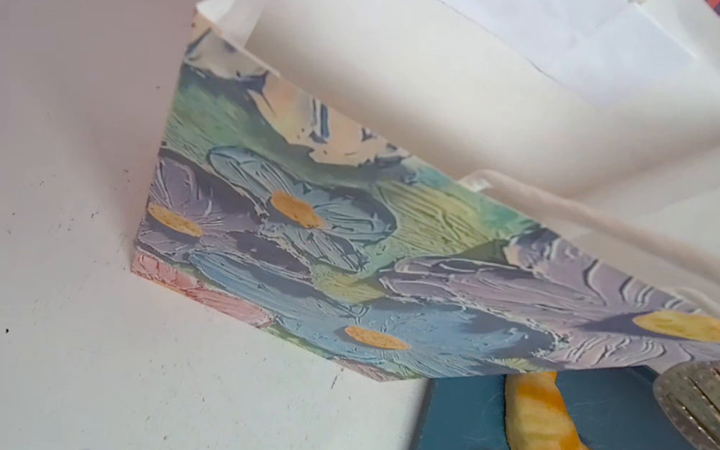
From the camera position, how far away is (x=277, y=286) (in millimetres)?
238

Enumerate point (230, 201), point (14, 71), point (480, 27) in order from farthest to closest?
point (14, 71)
point (480, 27)
point (230, 201)

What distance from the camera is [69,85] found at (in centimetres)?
32.5

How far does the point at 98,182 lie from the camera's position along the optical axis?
1.048 feet

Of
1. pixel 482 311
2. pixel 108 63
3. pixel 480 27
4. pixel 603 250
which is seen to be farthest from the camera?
pixel 108 63

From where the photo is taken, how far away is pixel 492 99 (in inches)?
9.59

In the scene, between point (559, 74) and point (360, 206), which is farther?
point (559, 74)

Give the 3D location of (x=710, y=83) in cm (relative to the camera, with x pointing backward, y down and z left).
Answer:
(-20.7, -5.1, -13.1)

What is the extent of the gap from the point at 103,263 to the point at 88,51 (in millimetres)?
152

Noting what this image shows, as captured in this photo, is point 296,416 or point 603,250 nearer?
point 603,250

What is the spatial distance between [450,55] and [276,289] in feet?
0.435

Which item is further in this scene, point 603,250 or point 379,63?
point 379,63

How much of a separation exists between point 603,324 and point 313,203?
0.105 m

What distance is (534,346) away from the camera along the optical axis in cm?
21.4

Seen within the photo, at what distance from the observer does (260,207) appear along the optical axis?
161 mm

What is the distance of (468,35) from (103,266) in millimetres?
259

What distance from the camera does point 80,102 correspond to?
0.326m

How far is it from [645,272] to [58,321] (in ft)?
1.014

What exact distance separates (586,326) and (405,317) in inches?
2.79

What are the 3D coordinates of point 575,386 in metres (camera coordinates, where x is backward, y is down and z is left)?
(-0.476, 0.137, -0.190)

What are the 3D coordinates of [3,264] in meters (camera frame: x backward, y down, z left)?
(-0.280, 0.024, 0.227)

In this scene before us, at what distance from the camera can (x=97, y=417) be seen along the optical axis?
0.287 m

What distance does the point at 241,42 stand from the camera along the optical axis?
0.114 metres
